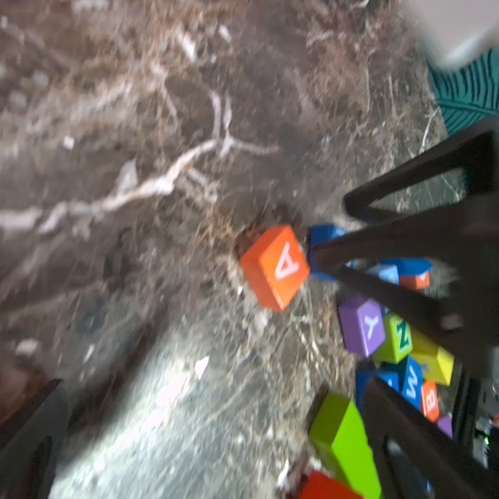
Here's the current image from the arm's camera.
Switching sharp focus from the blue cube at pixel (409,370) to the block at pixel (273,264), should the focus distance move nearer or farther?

nearer

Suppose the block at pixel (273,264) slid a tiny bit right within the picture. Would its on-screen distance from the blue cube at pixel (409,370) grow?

no

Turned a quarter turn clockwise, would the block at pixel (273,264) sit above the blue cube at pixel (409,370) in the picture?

yes

